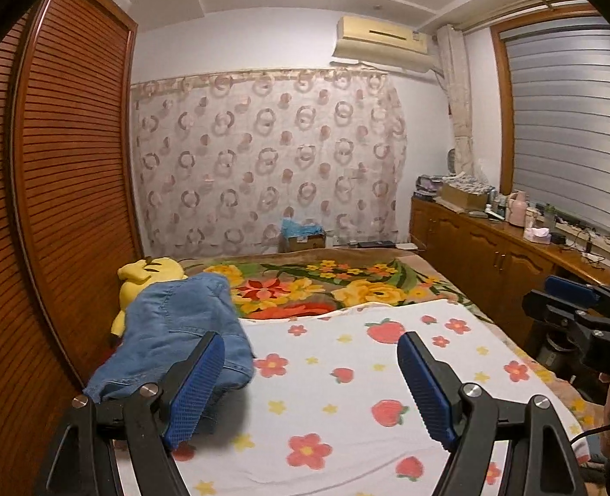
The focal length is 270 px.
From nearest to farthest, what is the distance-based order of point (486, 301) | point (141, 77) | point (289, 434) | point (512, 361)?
point (289, 434), point (512, 361), point (486, 301), point (141, 77)

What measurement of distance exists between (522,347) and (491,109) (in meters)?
1.713

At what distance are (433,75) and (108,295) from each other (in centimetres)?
278.6

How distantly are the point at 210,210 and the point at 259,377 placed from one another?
5.879 feet

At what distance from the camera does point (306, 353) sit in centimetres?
41.0

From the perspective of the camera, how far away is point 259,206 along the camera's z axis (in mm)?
2010

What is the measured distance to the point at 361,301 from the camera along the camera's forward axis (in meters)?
1.042

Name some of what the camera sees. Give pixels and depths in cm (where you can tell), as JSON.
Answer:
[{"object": "white sheet", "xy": [339, 410], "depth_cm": 30.1}, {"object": "floral blanket", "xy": [339, 284], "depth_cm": 119.0}, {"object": "slatted wooden wardrobe", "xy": [57, 193]}, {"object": "wooden bench", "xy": [490, 249], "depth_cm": 132.8}, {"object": "yellow plush toy", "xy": [148, 273], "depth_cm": 89.9}, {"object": "ring-patterned curtain", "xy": [265, 163]}]

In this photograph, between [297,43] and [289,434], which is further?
[297,43]

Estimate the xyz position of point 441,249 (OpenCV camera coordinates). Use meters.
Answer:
(1.010, -0.006, 1.816)

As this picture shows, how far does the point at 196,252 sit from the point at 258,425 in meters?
1.939

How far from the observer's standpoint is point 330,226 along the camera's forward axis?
213.5 cm

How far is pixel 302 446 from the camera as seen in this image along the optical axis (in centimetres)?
25.0

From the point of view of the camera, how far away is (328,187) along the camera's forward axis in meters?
2.049

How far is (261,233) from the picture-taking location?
2.068 meters

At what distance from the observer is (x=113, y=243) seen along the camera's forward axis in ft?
2.824

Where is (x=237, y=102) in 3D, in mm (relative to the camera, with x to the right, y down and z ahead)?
(-506, -1091, 1760)

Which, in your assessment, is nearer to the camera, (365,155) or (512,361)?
(512,361)
